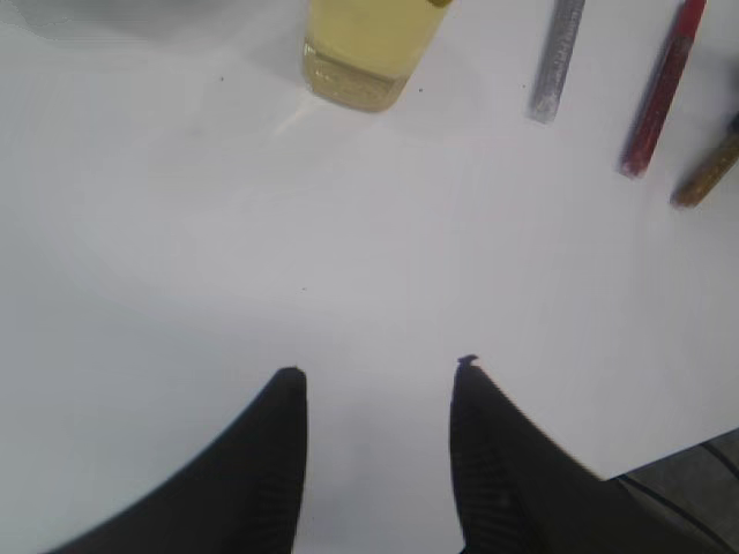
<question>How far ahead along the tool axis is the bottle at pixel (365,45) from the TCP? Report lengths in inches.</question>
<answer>Something like 7.4 in.</answer>
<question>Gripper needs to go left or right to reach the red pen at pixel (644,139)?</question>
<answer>Right, as far as I can tell.</answer>
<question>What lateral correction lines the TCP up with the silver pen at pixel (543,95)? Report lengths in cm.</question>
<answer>About 10.3 cm to the right.</answer>
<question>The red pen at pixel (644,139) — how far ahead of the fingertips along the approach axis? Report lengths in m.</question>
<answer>0.259 m ahead.</answer>
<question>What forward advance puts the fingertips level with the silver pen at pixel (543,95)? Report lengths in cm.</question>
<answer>About 26.4 cm.</answer>
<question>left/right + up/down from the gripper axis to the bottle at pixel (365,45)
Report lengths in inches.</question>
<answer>The gripper should go 0.2 in to the left and 2.8 in up.</answer>
